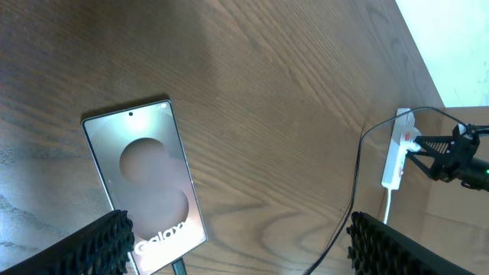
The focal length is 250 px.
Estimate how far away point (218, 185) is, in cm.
29.6
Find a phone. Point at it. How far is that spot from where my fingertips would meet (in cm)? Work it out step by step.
Where the fingertips would meet: at (243, 225), depth ≈ 9.5 cm
Phone: at (133, 137), depth ≈ 22.3 cm
Forward = object depth - fingertip depth = 22.3 - 9.5 = 12.8 cm
Right of the fingertips ≈ -10.1 cm
Down from the fingertips ≈ -3.5 cm
Straight-line distance = √(forward² + right² + down²) = √(12.8² + (-10.1)² + (-3.5)²) = 16.7 cm
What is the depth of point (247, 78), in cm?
31.0
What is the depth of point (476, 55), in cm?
68.1
